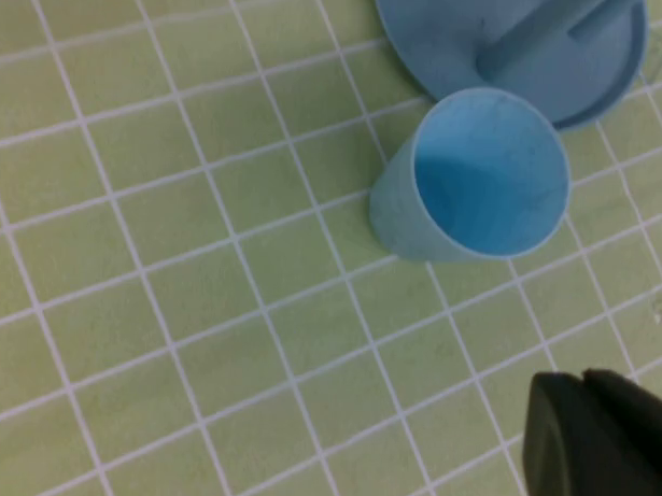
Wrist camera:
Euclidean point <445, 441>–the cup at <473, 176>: 143 mm
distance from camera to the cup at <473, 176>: 355 mm
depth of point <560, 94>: 403 mm
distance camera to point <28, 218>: 320 mm
